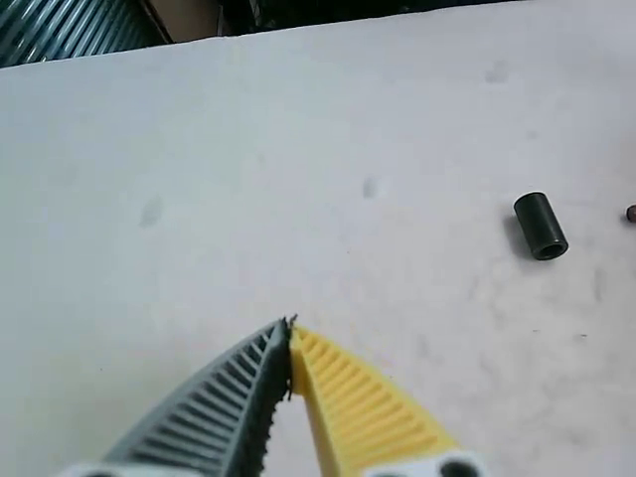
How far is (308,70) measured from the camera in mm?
361

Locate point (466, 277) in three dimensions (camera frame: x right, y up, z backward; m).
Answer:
(0.078, -0.020, -0.237)

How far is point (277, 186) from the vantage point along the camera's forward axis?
29.5 cm

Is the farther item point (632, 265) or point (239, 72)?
point (239, 72)

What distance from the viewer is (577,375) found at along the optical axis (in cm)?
20.2

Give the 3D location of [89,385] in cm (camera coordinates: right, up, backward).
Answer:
(-11.9, -7.5, -23.5)

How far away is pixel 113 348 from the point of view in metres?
0.245

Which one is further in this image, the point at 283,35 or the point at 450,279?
the point at 283,35

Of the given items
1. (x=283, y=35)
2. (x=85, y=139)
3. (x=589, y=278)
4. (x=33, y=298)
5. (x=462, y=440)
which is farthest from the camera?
(x=283, y=35)

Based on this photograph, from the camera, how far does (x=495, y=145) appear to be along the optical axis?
0.286 m

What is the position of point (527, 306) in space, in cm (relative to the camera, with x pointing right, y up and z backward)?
(10.4, -3.3, -22.4)

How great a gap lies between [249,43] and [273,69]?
0.156 ft

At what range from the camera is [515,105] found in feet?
0.991

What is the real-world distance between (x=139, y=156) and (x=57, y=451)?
0.659 ft

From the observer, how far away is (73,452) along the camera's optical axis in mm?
216

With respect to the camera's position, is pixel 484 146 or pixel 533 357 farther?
pixel 484 146

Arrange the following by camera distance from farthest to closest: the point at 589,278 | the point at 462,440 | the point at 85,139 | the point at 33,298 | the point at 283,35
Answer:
the point at 283,35 > the point at 85,139 > the point at 33,298 > the point at 589,278 > the point at 462,440

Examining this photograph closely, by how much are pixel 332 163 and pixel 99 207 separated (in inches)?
6.37

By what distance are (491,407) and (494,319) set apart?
4.3cm

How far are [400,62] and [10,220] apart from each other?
30.7 centimetres

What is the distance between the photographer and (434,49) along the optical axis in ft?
1.148

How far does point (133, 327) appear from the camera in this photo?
0.823ft

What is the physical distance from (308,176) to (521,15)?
0.224 metres
